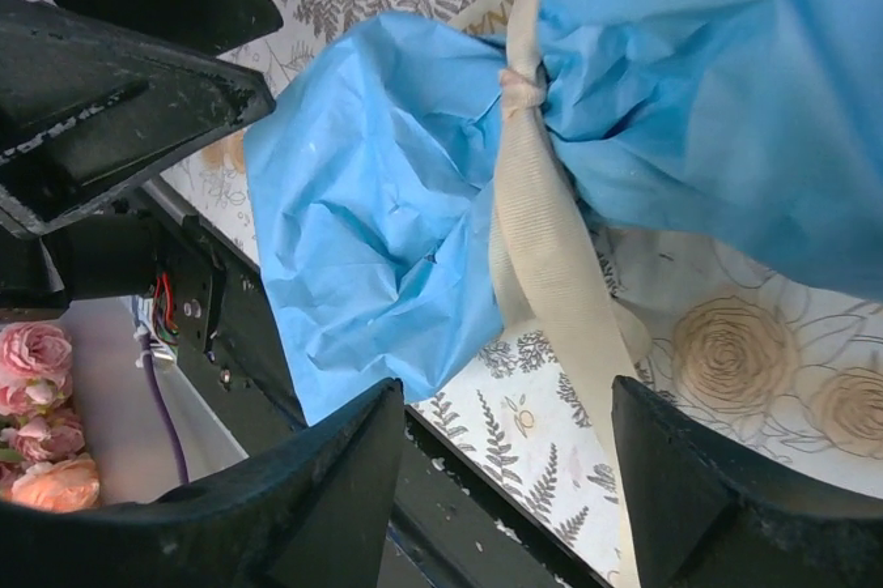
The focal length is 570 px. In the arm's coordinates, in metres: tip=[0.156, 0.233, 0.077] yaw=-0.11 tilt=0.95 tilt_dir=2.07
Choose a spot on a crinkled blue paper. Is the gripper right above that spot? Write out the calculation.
Crinkled blue paper: at (826, 131)
Going straight down, the gripper lands at: (580, 365)
Gap right in the picture ≈ 0.072 m
Gap up in the picture ≈ 0.057 m
Picture right, in the arm's axes = (cos(yaw), sin(yaw)) = (cos(-0.11), sin(-0.11)) = (0.994, -0.110)
Picture up, in the arm's axes = (-sin(yaw), cos(yaw)) = (0.110, 0.994)
Move = gap right × picture right + gap up × picture up = 0.072 × (0.994, -0.110) + 0.057 × (0.110, 0.994) = (0.078, 0.049) m
New position = tip + move = (0.156, 0.233) + (0.078, 0.049) = (0.234, 0.282) m
Distance to move = √(0.078² + 0.049²) = 0.092 m
Lined up (within 0.02 m)? 0.092 ≥ 0.02, so no
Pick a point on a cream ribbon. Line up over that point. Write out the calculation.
Cream ribbon: at (544, 271)
Going straight down, the gripper lands at: (580, 365)
Gap right in the picture ≈ -0.001 m
Gap up in the picture ≈ 0.030 m
Picture right, in the arm's axes = (cos(yaw), sin(yaw)) = (cos(-0.11), sin(-0.11)) = (0.994, -0.110)
Picture up, in the arm's axes = (-sin(yaw), cos(yaw)) = (0.110, 0.994)
Move = gap right × picture right + gap up × picture up = -0.001 × (0.994, -0.110) + 0.030 × (0.110, 0.994) = (0.002, 0.030) m
New position = tip + move = (0.156, 0.233) + (0.002, 0.030) = (0.158, 0.263) m
Distance to move = √(0.002² + 0.030²) = 0.030 m
Lined up before the move (within 0.02 m)? 0.030 ≥ 0.02, so no
